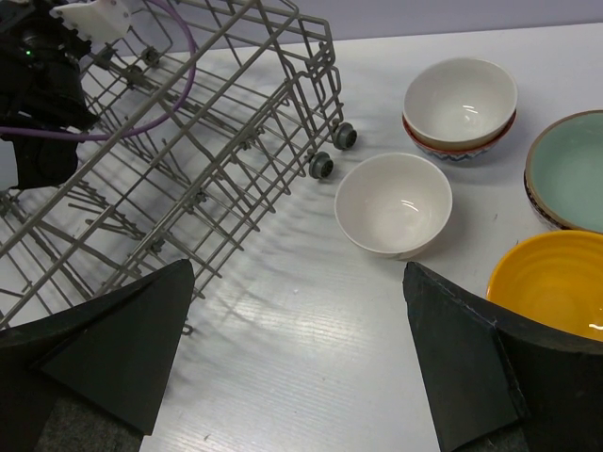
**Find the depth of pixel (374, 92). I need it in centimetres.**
52.4 cm.

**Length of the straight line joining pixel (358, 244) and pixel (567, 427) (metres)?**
0.309 m.

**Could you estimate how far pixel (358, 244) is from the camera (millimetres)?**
366 mm.

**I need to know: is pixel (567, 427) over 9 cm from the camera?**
No.

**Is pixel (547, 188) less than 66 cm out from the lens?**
Yes.

